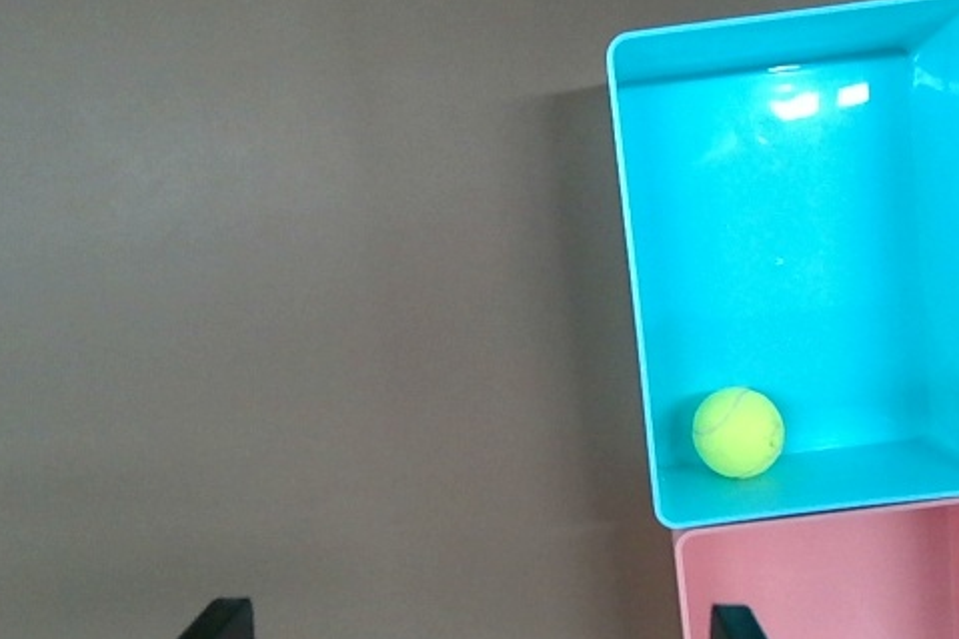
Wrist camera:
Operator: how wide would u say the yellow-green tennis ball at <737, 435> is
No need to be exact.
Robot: 7cm
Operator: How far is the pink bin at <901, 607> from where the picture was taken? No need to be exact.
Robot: 61cm
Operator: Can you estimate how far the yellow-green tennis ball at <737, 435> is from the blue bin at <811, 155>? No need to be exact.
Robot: 22cm
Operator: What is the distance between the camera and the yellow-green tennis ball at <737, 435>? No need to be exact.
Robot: 56cm
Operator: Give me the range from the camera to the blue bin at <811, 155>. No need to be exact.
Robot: 58cm
